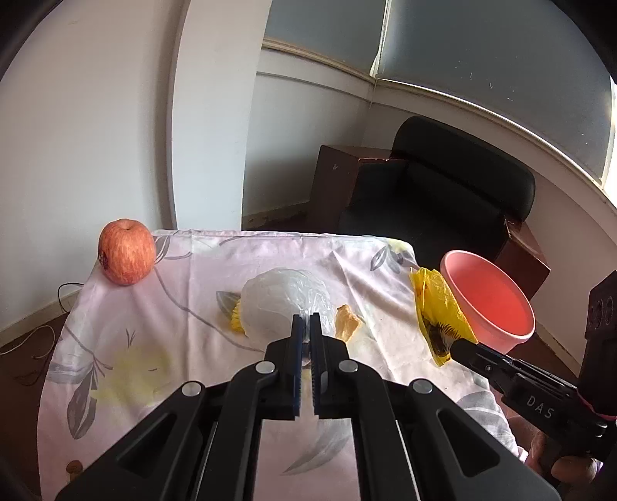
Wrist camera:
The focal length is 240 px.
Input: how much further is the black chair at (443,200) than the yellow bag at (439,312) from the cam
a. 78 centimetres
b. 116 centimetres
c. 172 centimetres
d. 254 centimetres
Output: a
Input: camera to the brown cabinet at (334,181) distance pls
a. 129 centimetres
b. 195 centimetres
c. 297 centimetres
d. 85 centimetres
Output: d
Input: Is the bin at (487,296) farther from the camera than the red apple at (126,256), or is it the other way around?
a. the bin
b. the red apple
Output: a
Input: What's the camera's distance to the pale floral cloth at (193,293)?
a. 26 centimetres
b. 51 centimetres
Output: a
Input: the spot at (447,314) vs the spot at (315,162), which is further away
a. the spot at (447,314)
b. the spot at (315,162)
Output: b
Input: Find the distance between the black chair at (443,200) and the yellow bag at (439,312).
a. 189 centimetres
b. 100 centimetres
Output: b
